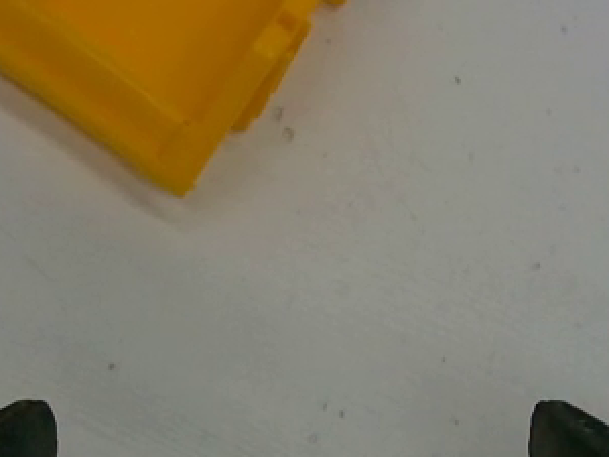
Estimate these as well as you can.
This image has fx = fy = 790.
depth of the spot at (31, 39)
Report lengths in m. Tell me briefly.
Looks like 0.306 m.

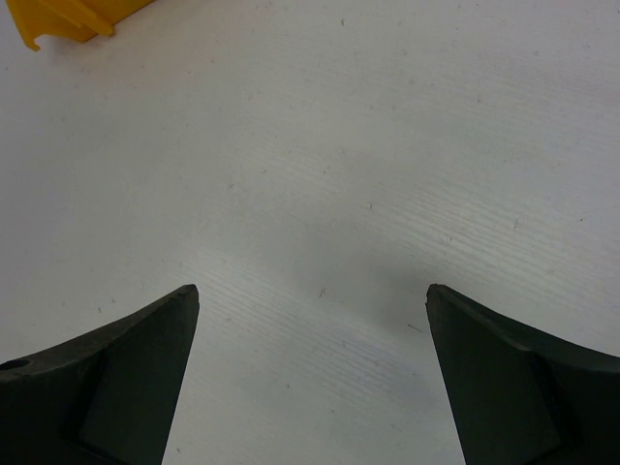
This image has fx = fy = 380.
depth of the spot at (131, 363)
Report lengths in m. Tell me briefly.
Looks like 0.095 m.

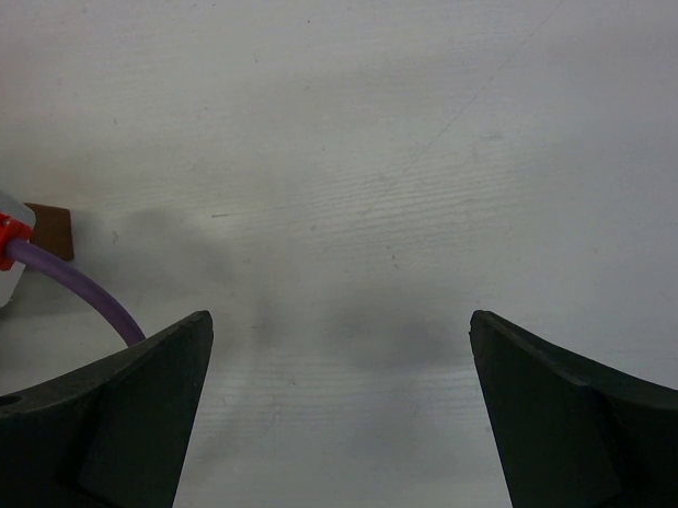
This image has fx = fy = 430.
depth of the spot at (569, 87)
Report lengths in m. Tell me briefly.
Looks like 0.210 m.

